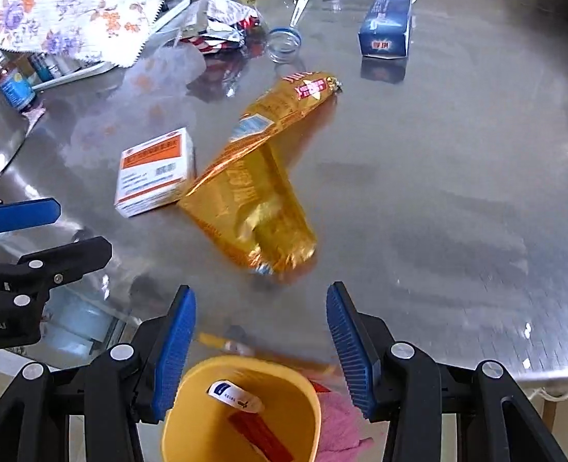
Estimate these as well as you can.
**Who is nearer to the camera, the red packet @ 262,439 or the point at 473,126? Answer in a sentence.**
It looks like the point at 473,126 is nearer.

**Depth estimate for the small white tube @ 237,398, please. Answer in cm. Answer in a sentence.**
It's 50.7 cm away.

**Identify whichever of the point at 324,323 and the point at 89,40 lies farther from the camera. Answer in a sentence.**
The point at 89,40 is further.

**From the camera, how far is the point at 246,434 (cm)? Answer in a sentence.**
Its depth is about 52.0 cm.

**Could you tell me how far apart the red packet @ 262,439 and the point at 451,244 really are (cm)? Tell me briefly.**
About 55.5 cm, straight-line.

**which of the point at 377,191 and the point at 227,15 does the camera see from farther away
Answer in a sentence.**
The point at 227,15 is farther.

